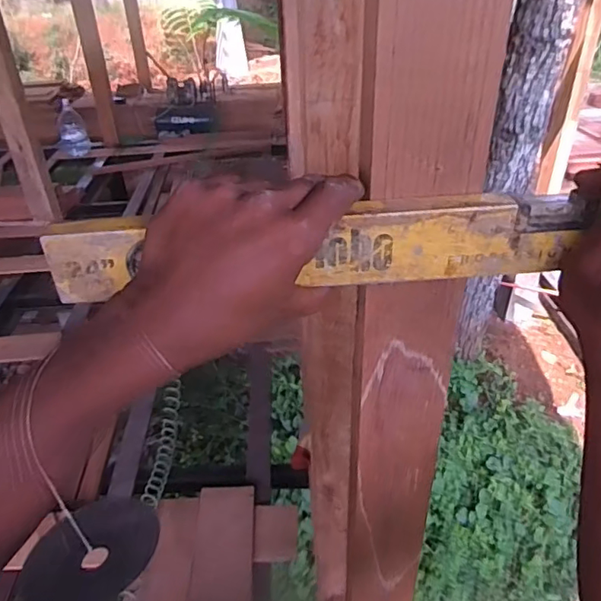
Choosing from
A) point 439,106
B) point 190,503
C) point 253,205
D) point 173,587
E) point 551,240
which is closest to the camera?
point 253,205

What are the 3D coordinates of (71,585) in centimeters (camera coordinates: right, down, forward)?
(-14.2, 17.6, 33.2)

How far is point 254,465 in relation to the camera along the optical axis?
2010 mm

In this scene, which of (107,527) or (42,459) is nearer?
(42,459)

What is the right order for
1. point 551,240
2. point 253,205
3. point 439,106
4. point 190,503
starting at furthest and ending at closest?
point 190,503 > point 551,240 > point 439,106 > point 253,205

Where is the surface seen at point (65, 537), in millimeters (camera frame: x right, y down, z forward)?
(-140, 141, 318)

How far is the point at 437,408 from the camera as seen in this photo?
0.43 metres

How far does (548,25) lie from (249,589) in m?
2.63

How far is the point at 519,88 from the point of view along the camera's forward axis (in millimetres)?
2578

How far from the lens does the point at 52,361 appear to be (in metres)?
0.29

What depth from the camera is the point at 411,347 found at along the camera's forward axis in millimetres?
396

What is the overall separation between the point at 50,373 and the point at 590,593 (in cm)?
37.4

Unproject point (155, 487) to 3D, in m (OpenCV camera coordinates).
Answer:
(-0.525, 0.673, 1.927)

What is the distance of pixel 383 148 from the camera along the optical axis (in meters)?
0.31

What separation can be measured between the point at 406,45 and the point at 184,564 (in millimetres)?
1767

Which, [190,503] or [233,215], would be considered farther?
[190,503]

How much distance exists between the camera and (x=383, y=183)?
31.8cm

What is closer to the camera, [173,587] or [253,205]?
[253,205]

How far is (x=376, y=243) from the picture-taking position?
320 mm

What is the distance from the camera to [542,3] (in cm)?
238.6

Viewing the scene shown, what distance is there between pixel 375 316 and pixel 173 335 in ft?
0.52

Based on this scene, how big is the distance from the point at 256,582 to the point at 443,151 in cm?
169.0

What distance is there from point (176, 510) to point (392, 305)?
1.69 meters
